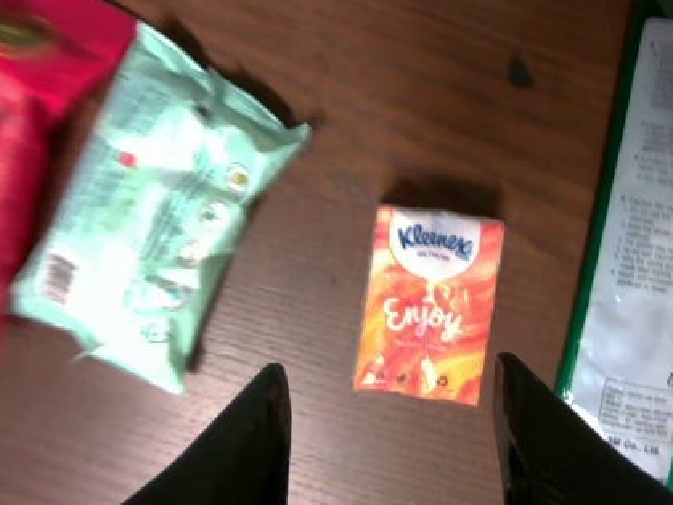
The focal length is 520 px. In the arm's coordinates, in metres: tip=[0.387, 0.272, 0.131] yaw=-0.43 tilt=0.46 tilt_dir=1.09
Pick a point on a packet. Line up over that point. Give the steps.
Packet: at (428, 309)
Going straight down, the gripper lands at: (373, 311)
Gap right in the picture ≈ 0.021 m
Gap up in the picture ≈ 0.001 m
Picture right, in the arm's axes = (cos(yaw), sin(yaw)) = (cos(-0.43), sin(-0.43)) = (0.909, -0.417)
Picture up, in the arm's axes = (-sin(yaw), cos(yaw)) = (0.417, 0.909)
Move = gap right × picture right + gap up × picture up = 0.021 × (0.909, -0.417) + 0.001 × (0.417, 0.909) = (0.020, -0.008) m
Target = tip + move = (0.387, 0.272) + (0.020, -0.008) = (0.407, 0.264) m
Distance to move = √(0.020² + (-0.008)²) = 0.022 m
Lined up before moving (within 0.02 m)? 0.022 ≥ 0.02, so no
